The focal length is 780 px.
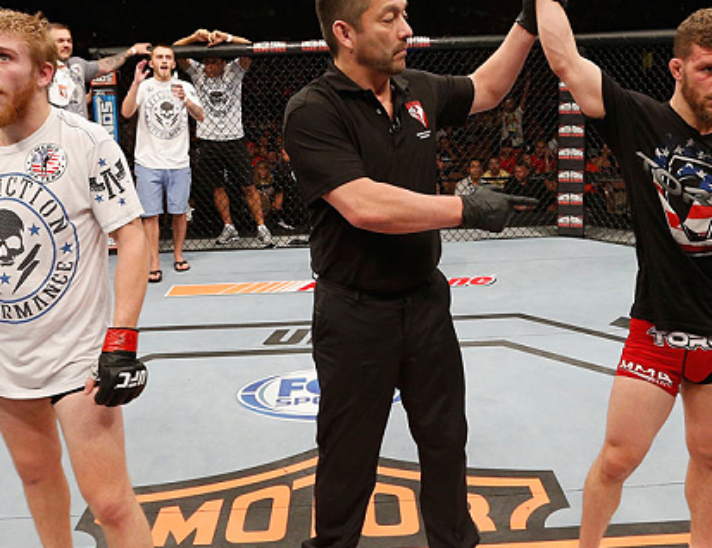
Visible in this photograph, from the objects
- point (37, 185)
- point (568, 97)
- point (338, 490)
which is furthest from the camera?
point (568, 97)

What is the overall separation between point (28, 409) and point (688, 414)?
1701 millimetres

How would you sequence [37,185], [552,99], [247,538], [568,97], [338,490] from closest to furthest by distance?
[37,185], [338,490], [247,538], [568,97], [552,99]

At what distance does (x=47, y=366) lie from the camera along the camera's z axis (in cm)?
185

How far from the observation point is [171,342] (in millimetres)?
4483

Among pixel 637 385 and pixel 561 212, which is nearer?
pixel 637 385

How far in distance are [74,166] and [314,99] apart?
1.92ft

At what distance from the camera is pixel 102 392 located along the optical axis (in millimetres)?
1749

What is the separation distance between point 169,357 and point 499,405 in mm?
1819

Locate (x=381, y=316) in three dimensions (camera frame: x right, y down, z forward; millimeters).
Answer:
(69, 109, 2031)

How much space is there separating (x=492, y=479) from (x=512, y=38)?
154 cm

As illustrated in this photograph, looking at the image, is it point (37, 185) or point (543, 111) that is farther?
point (543, 111)

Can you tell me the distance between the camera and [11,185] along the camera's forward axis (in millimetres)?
1801

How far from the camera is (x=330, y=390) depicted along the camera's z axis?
81.8 inches

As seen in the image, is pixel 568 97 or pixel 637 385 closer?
pixel 637 385

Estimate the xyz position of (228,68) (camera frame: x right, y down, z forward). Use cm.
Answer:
(-108, -175, 667)

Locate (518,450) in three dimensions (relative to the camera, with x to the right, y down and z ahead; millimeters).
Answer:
(629, 684, 3002)

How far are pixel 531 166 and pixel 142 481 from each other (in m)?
6.82

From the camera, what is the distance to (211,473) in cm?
296

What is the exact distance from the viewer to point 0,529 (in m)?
2.64

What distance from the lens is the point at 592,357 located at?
3.92 m

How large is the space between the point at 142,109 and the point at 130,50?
52 centimetres

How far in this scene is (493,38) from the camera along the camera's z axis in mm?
6178
